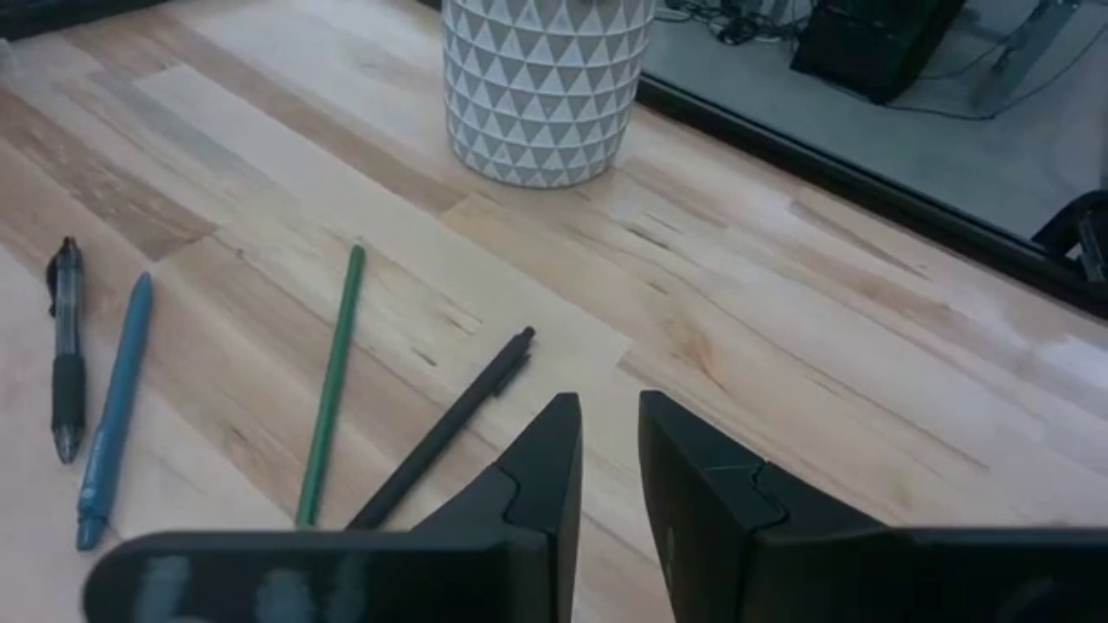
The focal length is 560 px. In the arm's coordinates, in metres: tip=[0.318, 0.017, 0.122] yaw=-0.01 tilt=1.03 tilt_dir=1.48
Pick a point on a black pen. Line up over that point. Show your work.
Black pen: pixel (63, 270)
Where the gripper would land: (532, 586)
Offset right in the image ≈ -0.247 m
Offset up in the image ≈ 0.142 m
Image right, in the arm's axes = (cos(yaw), sin(yaw)) = (cos(-0.01), sin(-0.01)) = (1.000, -0.010)
Image up, in the arm's axes = (-sin(yaw), cos(yaw)) = (0.010, 1.000)
Move = offset right × image right + offset up × image up = -0.247 × (1.000, -0.010) + 0.142 × (0.010, 1.000) = (-0.246, 0.144) m
Target = tip + move = (0.318, 0.017) + (-0.246, 0.144) = (0.072, 0.161) m
Length of the move = √((-0.246)² + 0.144²) = 0.285 m
Lined up before the move (within 0.02 m)? 0.285 ≥ 0.02, so no
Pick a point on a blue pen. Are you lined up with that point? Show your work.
Blue pen: pixel (106, 457)
Where the gripper would land: (532, 586)
Offset right in the image ≈ -0.178 m
Offset up in the image ≈ 0.043 m
Image right, in the arm's axes = (cos(yaw), sin(yaw)) = (cos(-0.01), sin(-0.01)) = (1.000, -0.010)
Image up, in the arm's axes = (-sin(yaw), cos(yaw)) = (0.010, 1.000)
Move = offset right × image right + offset up × image up = -0.178 × (1.000, -0.010) + 0.043 × (0.010, 1.000) = (-0.178, 0.045) m
Target = tip + move = (0.318, 0.017) + (-0.178, 0.045) = (0.140, 0.062) m
Length of the move = √((-0.178)² + 0.045²) = 0.184 m
Lined up (within 0.02 m)? 0.184 ≥ 0.02, so no
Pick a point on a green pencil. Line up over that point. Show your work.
Green pencil: pixel (343, 327)
Where the gripper would land: (532, 586)
Offset right in the image ≈ -0.101 m
Offset up in the image ≈ 0.122 m
Image right, in the arm's axes = (cos(yaw), sin(yaw)) = (cos(-0.01), sin(-0.01)) = (1.000, -0.010)
Image up, in the arm's axes = (-sin(yaw), cos(yaw)) = (0.010, 1.000)
Move = offset right × image right + offset up × image up = -0.101 × (1.000, -0.010) + 0.122 × (0.010, 1.000) = (-0.100, 0.123) m
Target = tip + move = (0.318, 0.017) + (-0.100, 0.123) = (0.218, 0.140) m
Length of the move = √((-0.100)² + 0.123²) = 0.159 m
Lined up before the move (within 0.02 m)? 0.159 ≥ 0.02, so no
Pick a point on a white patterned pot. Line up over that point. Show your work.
White patterned pot: pixel (544, 54)
Where the gripper would land: (532, 586)
Offset right in the image ≈ -0.010 m (as if seen from straight overhead; perspective puts the point's pixel right of the landing spot)
Offset up in the image ≈ 0.257 m
Image right, in the arm's axes = (cos(yaw), sin(yaw)) = (cos(-0.01), sin(-0.01)) = (1.000, -0.010)
Image up, in the arm's axes = (-sin(yaw), cos(yaw)) = (0.010, 1.000)
Move = offset right × image right + offset up × image up = -0.010 × (1.000, -0.010) + 0.257 × (0.010, 1.000) = (-0.007, 0.257) m
Target = tip + move = (0.318, 0.017) + (-0.007, 0.257) = (0.311, 0.274) m
Length of the move = √((-0.007)² + 0.257²) = 0.257 m
Lined up before the move (within 0.02 m)? 0.257 ≥ 0.02, so no
